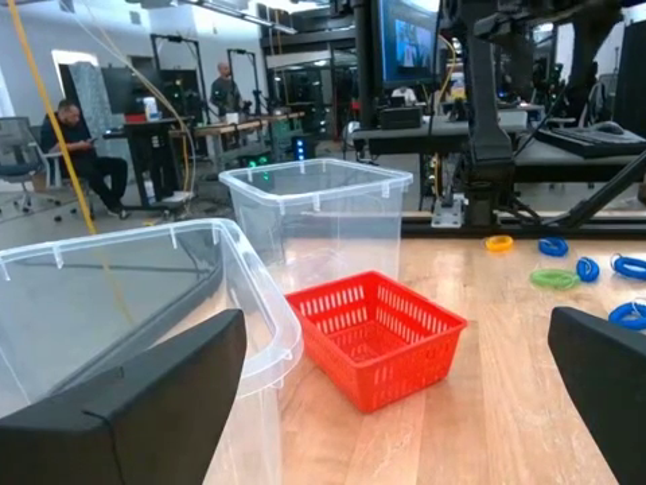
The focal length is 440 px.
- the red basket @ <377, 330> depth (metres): 0.45
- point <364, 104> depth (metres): 1.08
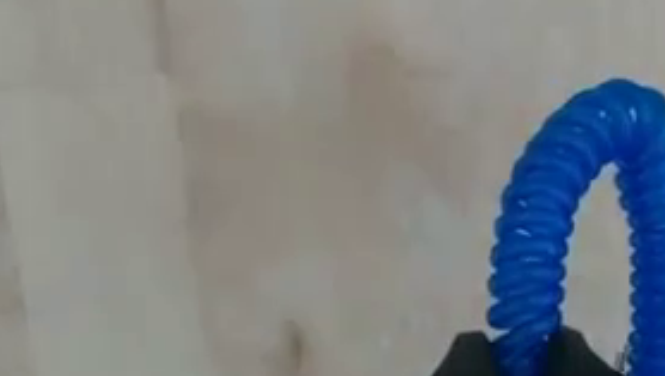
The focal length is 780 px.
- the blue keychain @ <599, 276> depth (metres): 0.22
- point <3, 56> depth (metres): 0.21
